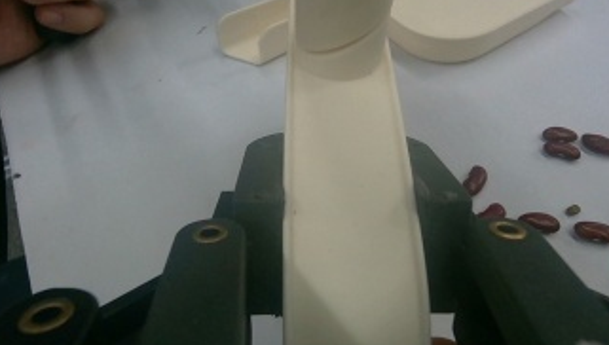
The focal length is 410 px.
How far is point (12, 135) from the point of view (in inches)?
9.02

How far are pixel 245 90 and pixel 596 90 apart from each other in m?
0.18

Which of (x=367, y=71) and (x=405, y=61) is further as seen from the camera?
(x=405, y=61)

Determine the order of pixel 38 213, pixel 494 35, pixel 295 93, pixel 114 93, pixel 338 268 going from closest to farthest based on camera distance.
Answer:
pixel 338 268 → pixel 295 93 → pixel 38 213 → pixel 494 35 → pixel 114 93

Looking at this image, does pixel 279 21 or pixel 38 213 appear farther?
pixel 279 21

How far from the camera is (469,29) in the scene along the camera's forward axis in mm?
239

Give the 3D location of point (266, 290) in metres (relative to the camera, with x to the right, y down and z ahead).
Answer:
(-0.007, 0.022, 0.078)

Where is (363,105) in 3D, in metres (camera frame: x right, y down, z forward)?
(0.014, -0.016, 0.095)

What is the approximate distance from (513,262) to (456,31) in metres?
0.21

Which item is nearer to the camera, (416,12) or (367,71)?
(367,71)

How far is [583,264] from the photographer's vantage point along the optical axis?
155 mm

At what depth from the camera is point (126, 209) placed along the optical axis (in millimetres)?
192

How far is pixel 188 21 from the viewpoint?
0.28 meters

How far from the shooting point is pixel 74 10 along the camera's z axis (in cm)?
26.0

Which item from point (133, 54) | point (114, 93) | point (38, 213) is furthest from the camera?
point (133, 54)

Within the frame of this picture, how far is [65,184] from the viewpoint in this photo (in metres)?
0.20

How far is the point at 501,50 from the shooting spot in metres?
0.23

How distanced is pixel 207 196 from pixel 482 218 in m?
0.14

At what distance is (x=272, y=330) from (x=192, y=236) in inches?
3.62

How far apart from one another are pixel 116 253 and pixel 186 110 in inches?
3.36

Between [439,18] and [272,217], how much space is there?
21.7 centimetres

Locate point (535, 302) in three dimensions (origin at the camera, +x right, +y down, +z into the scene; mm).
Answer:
(31, 18, 56)

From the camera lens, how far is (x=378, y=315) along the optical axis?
6.9 centimetres
